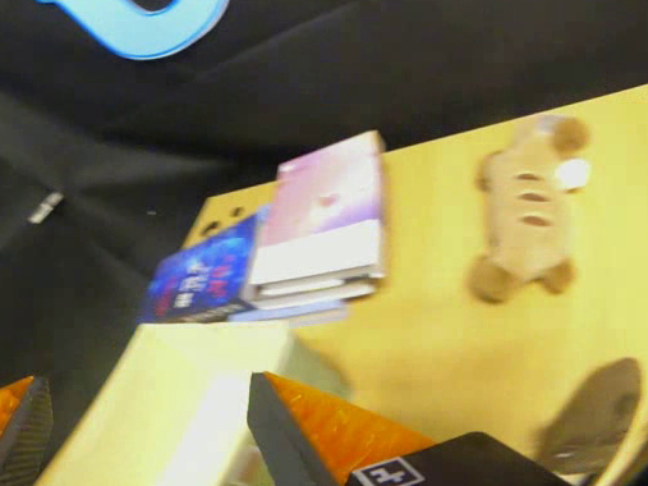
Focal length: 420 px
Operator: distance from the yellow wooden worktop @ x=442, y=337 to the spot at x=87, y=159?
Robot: approximately 92.7 centimetres
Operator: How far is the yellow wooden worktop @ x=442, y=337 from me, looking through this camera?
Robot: approximately 44.6 centimetres
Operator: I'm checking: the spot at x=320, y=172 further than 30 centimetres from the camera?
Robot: yep
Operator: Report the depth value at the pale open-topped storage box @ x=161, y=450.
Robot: approximately 41.9 centimetres
